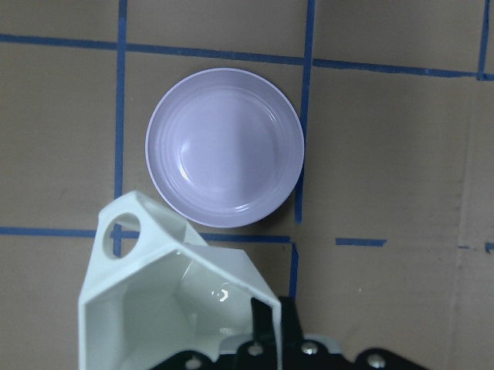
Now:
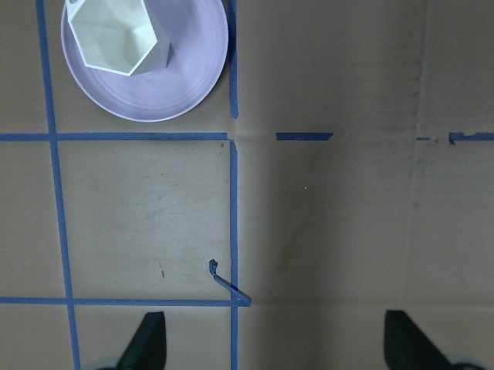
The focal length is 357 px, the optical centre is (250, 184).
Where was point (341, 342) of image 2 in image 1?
out of view
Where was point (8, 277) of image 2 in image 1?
out of view
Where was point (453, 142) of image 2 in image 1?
[488, 251]
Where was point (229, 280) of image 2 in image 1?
out of view
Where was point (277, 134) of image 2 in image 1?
[336, 239]
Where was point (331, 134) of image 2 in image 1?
[385, 241]
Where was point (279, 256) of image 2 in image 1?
hidden
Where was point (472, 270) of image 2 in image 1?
out of view
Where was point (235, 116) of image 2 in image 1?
[299, 221]
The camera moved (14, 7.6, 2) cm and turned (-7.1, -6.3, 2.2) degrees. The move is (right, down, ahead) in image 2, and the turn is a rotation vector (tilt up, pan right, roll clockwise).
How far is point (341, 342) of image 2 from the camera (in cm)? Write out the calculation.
Match in image 1: out of view, so can't triangulate
Estimated depth: about 52.5 cm
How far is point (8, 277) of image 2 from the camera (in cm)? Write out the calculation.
Match in image 1: out of view, so can't triangulate
Estimated depth: about 51.5 cm
